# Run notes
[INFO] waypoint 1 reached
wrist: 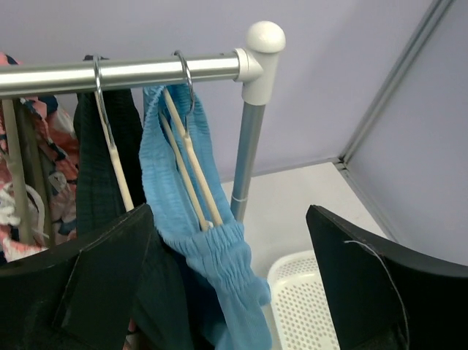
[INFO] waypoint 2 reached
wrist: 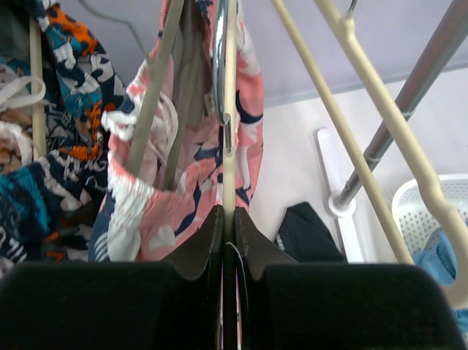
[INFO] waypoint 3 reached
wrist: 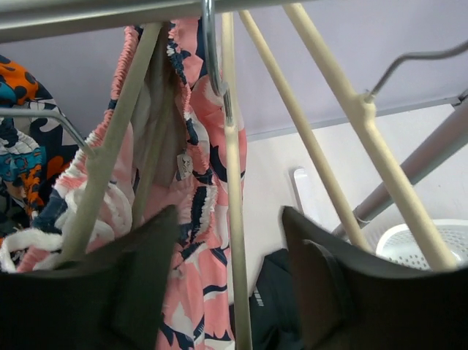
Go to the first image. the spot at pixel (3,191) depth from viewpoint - 8.4 in.
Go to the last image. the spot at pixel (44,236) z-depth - 4.7 in.
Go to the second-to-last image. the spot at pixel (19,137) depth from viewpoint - 8.5 in.
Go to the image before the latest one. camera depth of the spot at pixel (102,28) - 19.5 in.
